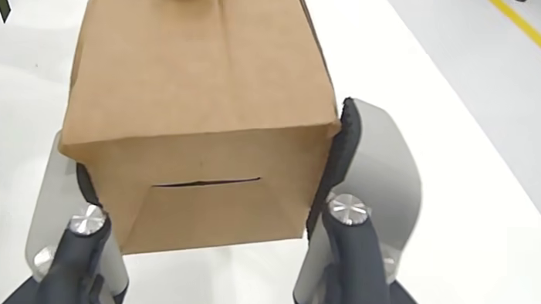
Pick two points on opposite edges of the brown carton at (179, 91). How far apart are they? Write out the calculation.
Physical size ≈ 7.5 cm
Edges: (68, 101), (328, 79)
Size in the image = √((328 - 68)² + (101 - 79)²) = 261 px
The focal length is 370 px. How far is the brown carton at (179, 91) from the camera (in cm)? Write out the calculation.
Distance = focal length · physical size / size in the image = 370 · 7.5 / 261 = 10.6 cm
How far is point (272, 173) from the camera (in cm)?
11.1
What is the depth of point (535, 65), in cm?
182.5
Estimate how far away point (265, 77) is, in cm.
11.0
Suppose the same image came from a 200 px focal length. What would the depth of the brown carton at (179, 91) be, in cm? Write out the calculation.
Distance = focal length · physical size / size in the image = 200 · 7.5 / 261 = 5.7 cm
